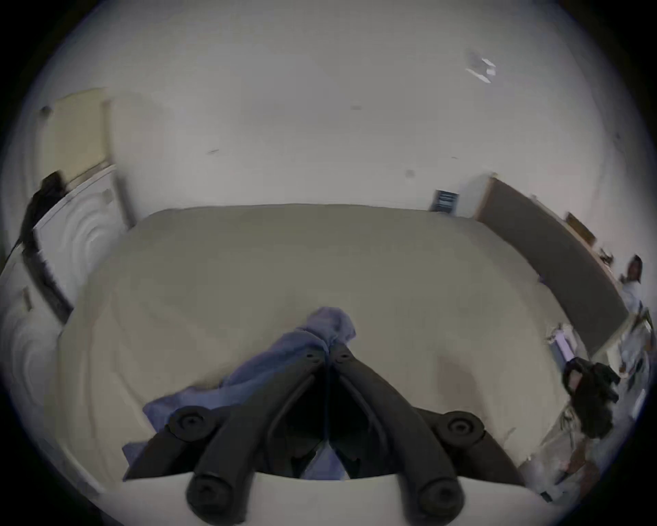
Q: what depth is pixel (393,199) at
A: 97.9 centimetres
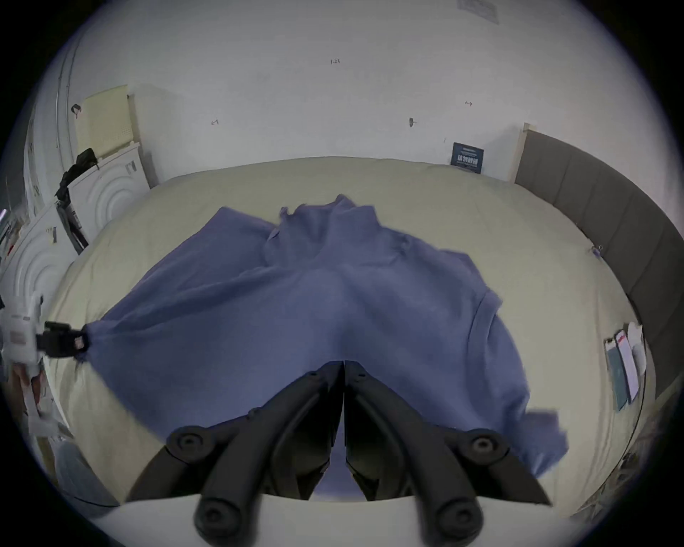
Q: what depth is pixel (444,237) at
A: 31.1 centimetres
